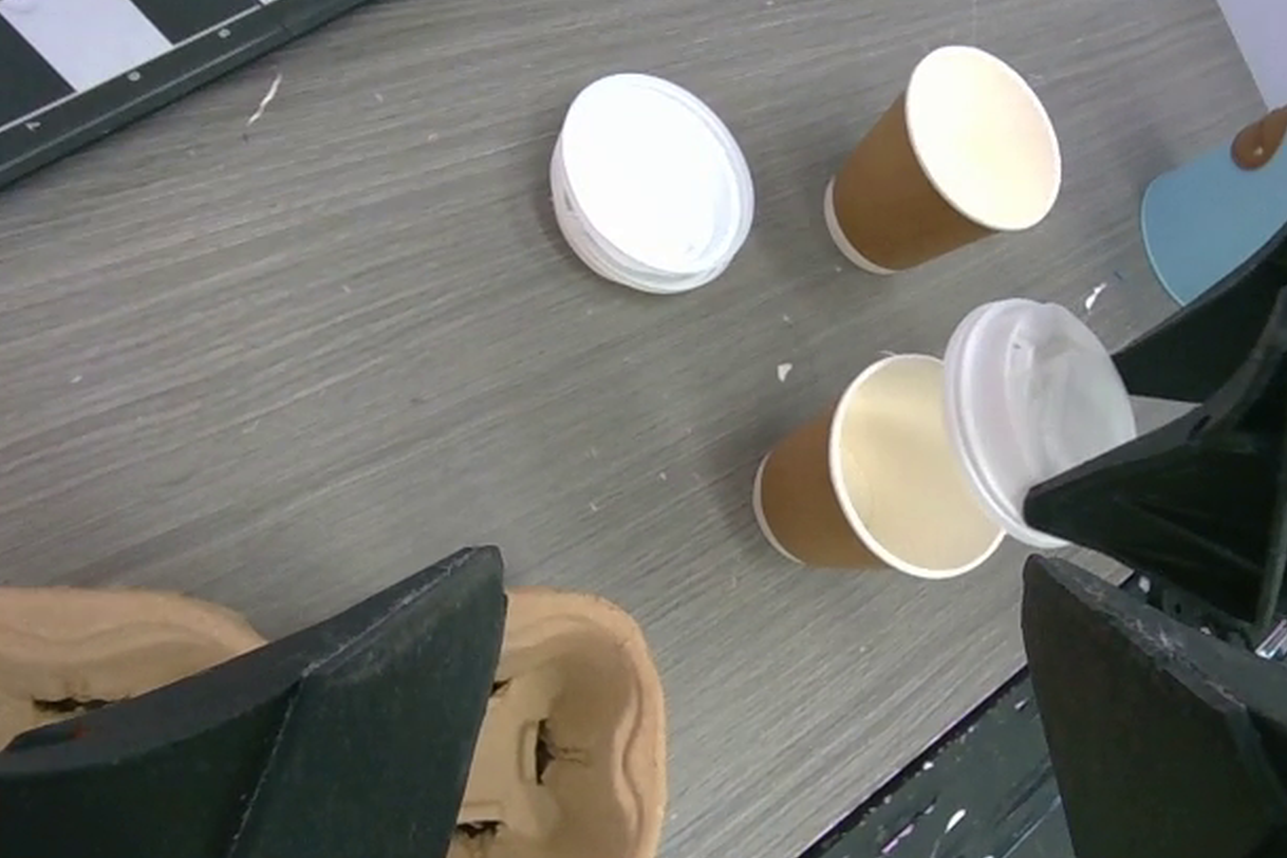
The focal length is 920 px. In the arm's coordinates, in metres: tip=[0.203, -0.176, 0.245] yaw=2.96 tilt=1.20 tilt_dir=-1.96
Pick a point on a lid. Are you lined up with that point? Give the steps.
Lid: pixel (1034, 385)
Going straight down, the gripper lands at: (530, 632)
Error right in the image ≈ 0.146 m
Error up in the image ≈ 0.083 m
Image right, in the arm's axes = (cos(yaw), sin(yaw)) = (cos(2.96), sin(2.96)) = (-0.984, 0.181)
Image up, in the arm's axes = (-sin(yaw), cos(yaw)) = (-0.181, -0.984)
Move = error right × image right + error up × image up = 0.146 × (-0.984, 0.181) + 0.083 × (-0.181, -0.984) = (-0.159, -0.055) m
Goal = tip + move = (0.203, -0.176) + (-0.159, -0.055) = (0.044, -0.231) m
Distance to move = √((-0.159)² + (-0.055)²) = 0.168 m
Lined up (within 0.02 m)? 0.168 ≥ 0.02, so no
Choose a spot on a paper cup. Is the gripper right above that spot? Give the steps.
Paper cup: pixel (865, 504)
Going straight down, the gripper lands at: (530, 632)
Error right in the image ≈ 0.124 m
Error up in the image ≈ 0.053 m
Image right, in the arm's axes = (cos(yaw), sin(yaw)) = (cos(2.96), sin(2.96)) = (-0.984, 0.181)
Image up, in the arm's axes = (-sin(yaw), cos(yaw)) = (-0.181, -0.984)
Move = error right × image right + error up × image up = 0.124 × (-0.984, 0.181) + 0.053 × (-0.181, -0.984) = (-0.132, -0.030) m
Goal = tip + move = (0.203, -0.176) + (-0.132, -0.030) = (0.071, -0.206) m
Distance to move = √((-0.132)² + (-0.030)²) = 0.135 m
Lined up (within 0.02 m)? 0.135 ≥ 0.02, so no
